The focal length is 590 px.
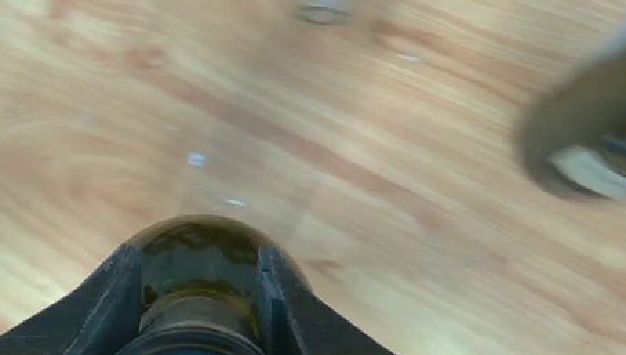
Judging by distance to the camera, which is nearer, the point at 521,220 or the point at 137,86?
the point at 521,220

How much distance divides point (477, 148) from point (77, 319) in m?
0.342

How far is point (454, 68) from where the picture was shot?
406mm

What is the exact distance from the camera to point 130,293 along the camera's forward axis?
0.399ft

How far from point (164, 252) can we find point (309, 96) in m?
0.279

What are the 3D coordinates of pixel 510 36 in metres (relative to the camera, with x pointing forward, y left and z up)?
(0.405, -0.125, 0.091)

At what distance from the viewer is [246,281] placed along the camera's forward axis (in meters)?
0.143

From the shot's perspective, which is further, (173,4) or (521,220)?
(173,4)

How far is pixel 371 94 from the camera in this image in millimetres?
408

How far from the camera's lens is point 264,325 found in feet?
0.398

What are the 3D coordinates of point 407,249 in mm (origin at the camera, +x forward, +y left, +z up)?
(395, -59, -46)

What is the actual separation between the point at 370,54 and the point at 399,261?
0.139 metres

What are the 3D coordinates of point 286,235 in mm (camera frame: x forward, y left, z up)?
(403, 19, -39)

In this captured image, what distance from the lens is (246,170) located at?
40.9 centimetres

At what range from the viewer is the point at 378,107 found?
40.7cm

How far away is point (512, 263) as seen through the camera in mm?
390

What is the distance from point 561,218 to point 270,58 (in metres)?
0.213

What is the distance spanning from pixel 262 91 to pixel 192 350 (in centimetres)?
33.5

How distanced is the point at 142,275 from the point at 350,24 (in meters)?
0.314

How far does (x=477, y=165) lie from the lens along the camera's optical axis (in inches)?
15.66
